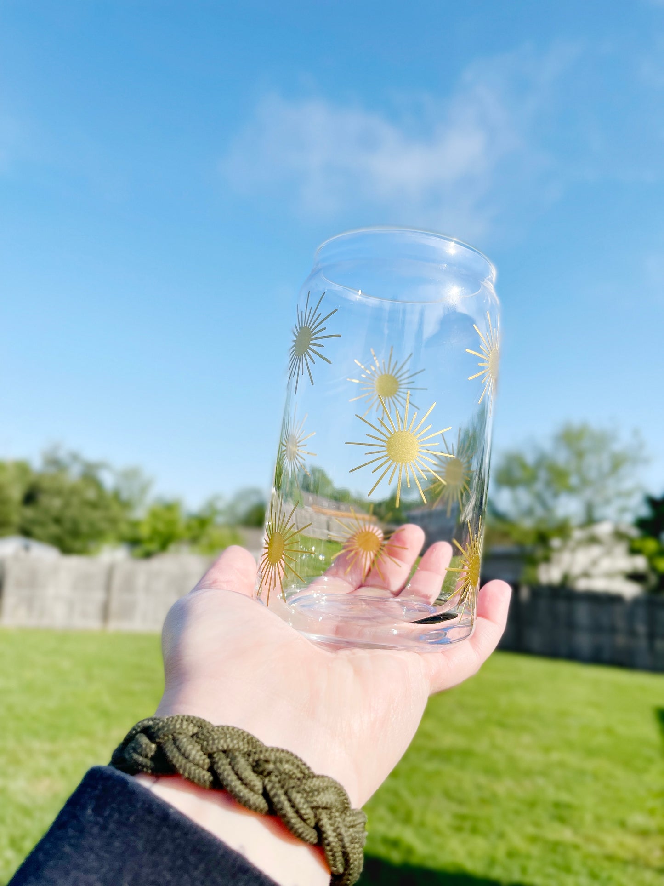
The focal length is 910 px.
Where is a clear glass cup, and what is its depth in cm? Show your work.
Pixel: (385, 440)
Endpoints: (364, 646), (410, 231)
Apparent span = √((410 - 364)² + (646 - 231)²) = 418 px
True span ≈ 13.5 cm
Depth = focal length × true span / apparent span = 910 × 13.5 / 418 = 29.4 cm
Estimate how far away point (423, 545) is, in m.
0.299
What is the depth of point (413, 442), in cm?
29.2
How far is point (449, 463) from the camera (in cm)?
29.3
